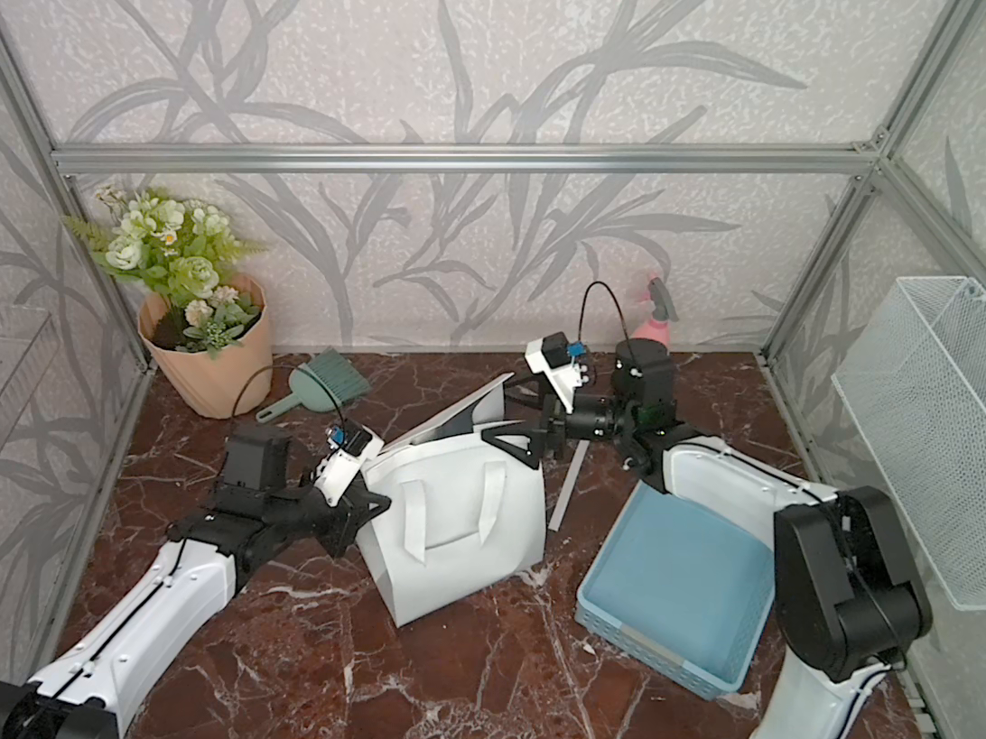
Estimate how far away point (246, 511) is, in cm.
65.7
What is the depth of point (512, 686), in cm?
85.5
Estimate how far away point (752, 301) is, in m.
1.200
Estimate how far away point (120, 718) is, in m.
0.447
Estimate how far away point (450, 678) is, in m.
0.862
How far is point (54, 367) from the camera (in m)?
1.021
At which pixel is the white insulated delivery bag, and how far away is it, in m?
(462, 514), 0.847 m
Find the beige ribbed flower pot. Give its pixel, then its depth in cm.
(220, 383), 105.3 cm
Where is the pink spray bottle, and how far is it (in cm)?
(657, 330), 108.8 cm
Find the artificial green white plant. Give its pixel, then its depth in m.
(203, 311), 1.012 m
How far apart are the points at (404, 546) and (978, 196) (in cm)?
83.1
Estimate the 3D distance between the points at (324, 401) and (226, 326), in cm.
22.6
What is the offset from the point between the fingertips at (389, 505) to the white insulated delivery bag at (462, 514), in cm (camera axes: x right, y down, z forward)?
9.2, 1.5, 2.5
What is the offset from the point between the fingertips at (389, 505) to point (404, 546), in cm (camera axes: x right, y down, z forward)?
1.9, 4.6, -1.9
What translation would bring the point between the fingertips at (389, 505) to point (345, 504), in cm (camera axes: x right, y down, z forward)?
-4.4, -1.4, -8.5
